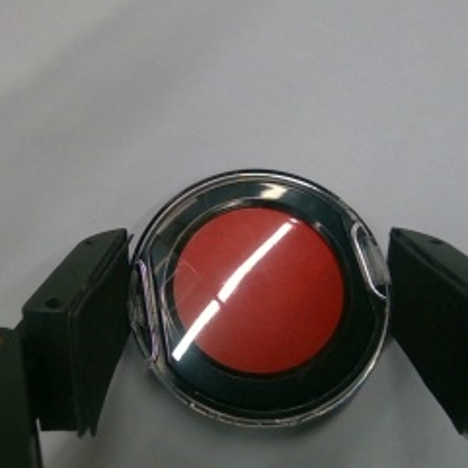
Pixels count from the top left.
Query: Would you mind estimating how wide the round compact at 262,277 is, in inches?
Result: About 2.0 in.
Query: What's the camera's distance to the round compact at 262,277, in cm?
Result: About 8.6 cm.
